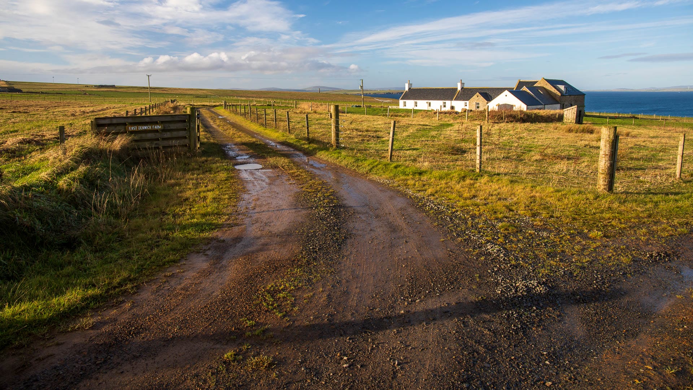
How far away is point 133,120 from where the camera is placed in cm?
1312

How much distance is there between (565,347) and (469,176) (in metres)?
8.16

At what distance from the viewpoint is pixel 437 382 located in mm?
3381

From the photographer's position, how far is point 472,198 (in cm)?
949

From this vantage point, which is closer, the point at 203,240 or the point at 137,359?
the point at 137,359

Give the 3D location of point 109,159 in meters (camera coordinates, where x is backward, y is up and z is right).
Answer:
(-11.14, 1.02, -6.87)

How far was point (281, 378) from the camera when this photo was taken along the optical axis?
3.41m

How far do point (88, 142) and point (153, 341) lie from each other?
9315mm

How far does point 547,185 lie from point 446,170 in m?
3.12

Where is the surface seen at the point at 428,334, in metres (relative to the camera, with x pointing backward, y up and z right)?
(-4.08, -1.48, 0.87)

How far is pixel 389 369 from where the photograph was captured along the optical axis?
3.54 metres

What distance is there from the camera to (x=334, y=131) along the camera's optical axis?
17.1 metres

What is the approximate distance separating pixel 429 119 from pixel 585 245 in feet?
127

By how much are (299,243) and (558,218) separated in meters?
5.30

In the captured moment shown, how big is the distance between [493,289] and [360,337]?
6.81 ft

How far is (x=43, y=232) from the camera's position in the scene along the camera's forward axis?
6160 mm

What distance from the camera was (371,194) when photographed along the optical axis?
1009 cm

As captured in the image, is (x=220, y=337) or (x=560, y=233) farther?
(x=560, y=233)

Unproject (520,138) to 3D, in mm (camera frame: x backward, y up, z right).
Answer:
(-24547, 3602, 11105)

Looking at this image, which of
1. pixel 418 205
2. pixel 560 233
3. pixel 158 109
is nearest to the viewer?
pixel 560 233

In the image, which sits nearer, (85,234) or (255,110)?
(85,234)

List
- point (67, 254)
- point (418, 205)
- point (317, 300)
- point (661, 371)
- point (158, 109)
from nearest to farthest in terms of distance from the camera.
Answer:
point (661, 371), point (317, 300), point (67, 254), point (418, 205), point (158, 109)

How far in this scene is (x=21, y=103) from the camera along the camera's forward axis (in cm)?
6041
